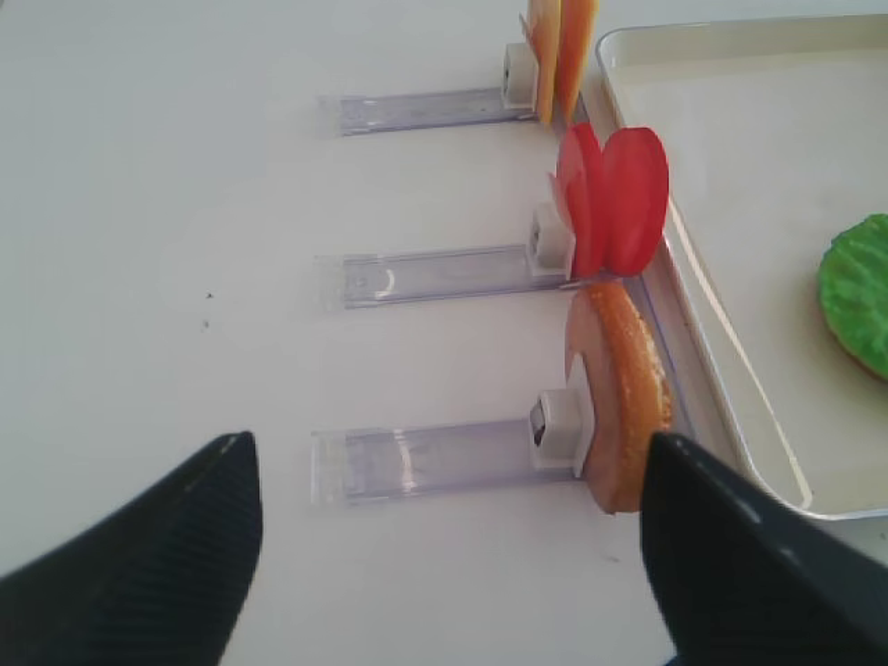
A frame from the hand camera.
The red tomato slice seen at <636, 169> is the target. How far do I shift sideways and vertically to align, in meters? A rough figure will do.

Needs 0.10 m right and 0.01 m up to point at the red tomato slice seen at <636, 169>.

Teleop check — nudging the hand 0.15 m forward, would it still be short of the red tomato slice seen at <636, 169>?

Yes

